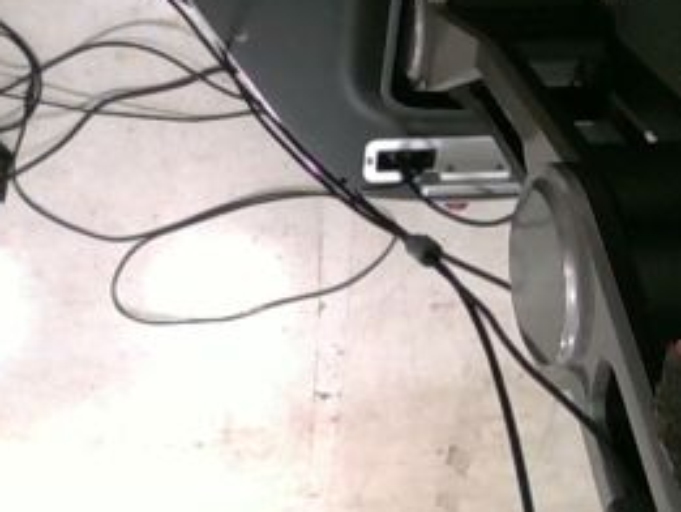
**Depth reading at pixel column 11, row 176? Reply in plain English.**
Looking through the camera, pixel column 11, row 176 is about 140.8 centimeters away.

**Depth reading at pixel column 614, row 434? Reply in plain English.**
Looking through the camera, pixel column 614, row 434 is about 50.8 centimeters away.

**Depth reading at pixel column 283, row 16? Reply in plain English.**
Looking through the camera, pixel column 283, row 16 is about 90.0 centimeters away.

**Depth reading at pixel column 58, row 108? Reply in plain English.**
Looking through the camera, pixel column 58, row 108 is about 135.4 centimeters away.

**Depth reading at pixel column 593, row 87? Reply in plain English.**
Looking through the camera, pixel column 593, row 87 is about 83.6 centimeters away.

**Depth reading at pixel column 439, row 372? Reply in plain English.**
Looking through the camera, pixel column 439, row 372 is about 188.6 centimeters away.

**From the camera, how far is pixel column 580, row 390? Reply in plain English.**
The distance between the camera and pixel column 580, row 390 comes out to 53.9 centimeters.

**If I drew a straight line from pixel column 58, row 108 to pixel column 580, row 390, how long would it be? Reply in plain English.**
The direct distance between pixel column 58, row 108 and pixel column 580, row 390 works out to 99.5 centimeters.

